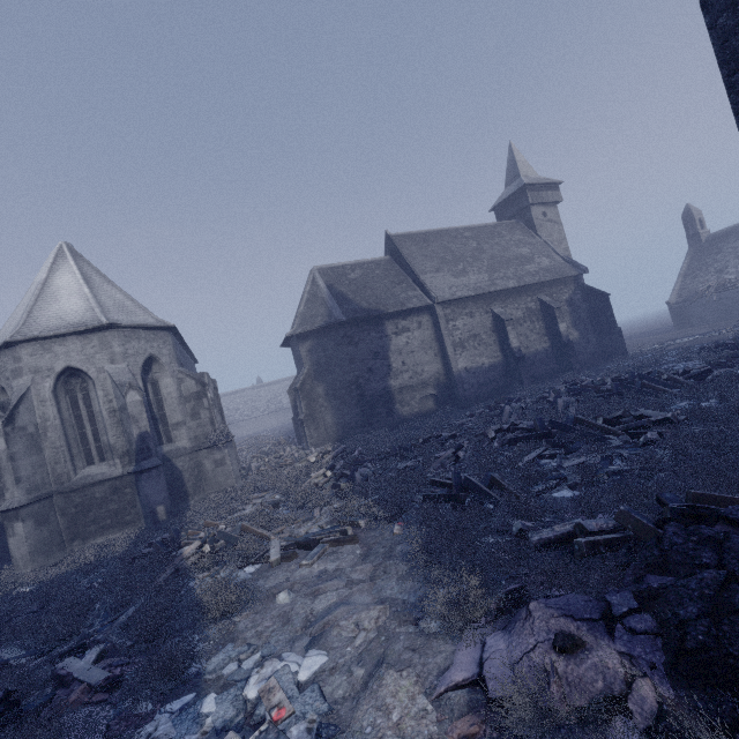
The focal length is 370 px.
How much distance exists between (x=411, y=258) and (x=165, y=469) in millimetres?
19783

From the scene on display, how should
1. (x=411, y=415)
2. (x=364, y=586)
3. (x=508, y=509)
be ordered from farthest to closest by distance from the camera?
(x=411, y=415)
(x=508, y=509)
(x=364, y=586)

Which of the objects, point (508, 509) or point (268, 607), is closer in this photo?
point (268, 607)

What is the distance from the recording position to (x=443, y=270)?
2561 centimetres

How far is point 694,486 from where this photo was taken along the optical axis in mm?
5473

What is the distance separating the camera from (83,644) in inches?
241

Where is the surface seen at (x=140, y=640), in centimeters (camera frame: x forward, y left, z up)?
(582, 361, -427)

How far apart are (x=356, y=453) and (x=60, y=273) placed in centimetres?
1382

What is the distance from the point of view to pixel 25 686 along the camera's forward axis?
5.05m

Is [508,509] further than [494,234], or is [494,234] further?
[494,234]

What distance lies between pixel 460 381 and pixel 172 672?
67.6ft

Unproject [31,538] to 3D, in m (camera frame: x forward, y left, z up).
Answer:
(11.15, 10.19, -5.10)

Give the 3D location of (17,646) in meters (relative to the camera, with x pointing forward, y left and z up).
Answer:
(6.25, 5.95, -4.68)

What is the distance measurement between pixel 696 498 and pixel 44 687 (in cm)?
914

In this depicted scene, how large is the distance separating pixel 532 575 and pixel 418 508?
3.46 meters

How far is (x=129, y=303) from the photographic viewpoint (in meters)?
15.5

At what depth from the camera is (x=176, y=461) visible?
14.4 meters

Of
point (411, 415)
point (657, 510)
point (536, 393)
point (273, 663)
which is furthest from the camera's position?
point (411, 415)

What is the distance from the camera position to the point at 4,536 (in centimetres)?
1286

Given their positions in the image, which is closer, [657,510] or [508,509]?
[657,510]

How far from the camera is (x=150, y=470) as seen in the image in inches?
488

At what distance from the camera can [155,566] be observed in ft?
27.8

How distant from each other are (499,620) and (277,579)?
435cm
